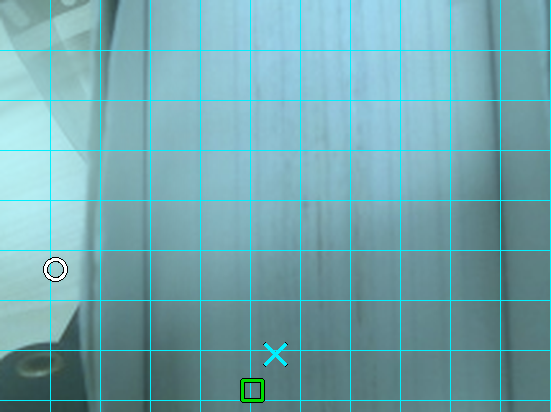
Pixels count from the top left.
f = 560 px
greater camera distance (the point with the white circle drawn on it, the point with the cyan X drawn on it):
point with the white circle drawn on it
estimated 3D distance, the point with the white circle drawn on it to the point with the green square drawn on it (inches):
10
